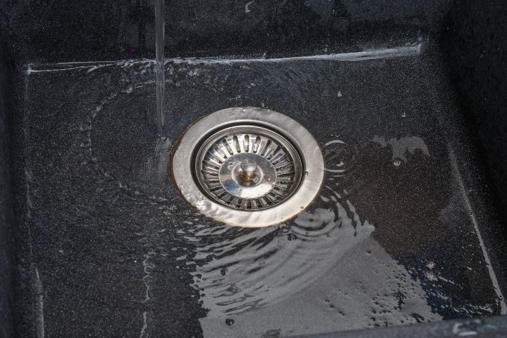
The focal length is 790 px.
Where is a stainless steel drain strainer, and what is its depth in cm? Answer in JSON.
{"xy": [248, 167], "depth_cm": 57.9}
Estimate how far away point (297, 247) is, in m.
0.539
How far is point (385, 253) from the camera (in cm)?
53.5
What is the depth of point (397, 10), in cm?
62.4
